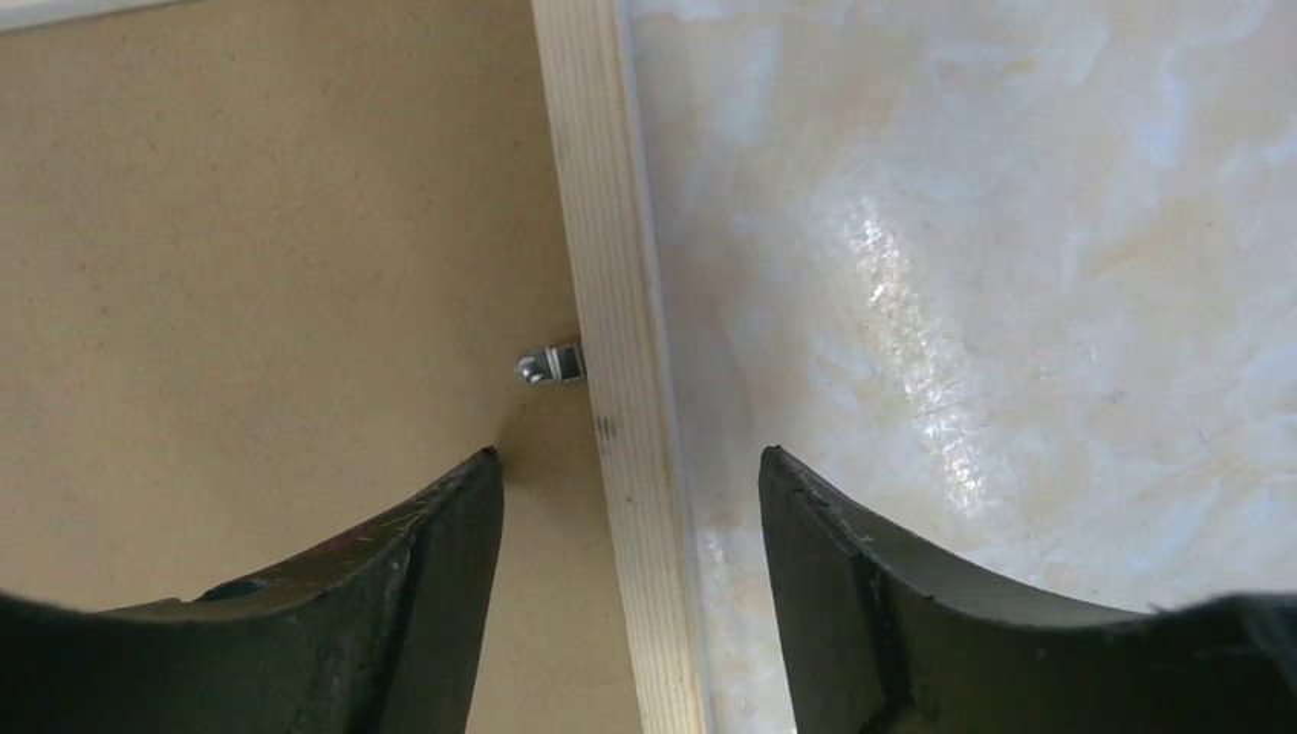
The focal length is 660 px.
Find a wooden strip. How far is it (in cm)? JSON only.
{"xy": [583, 37], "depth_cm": 13.2}
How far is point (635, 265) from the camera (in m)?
0.137
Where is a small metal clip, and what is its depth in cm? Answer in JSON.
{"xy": [546, 366], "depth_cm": 15.1}
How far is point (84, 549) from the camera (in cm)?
18.2
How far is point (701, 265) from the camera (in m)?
0.147
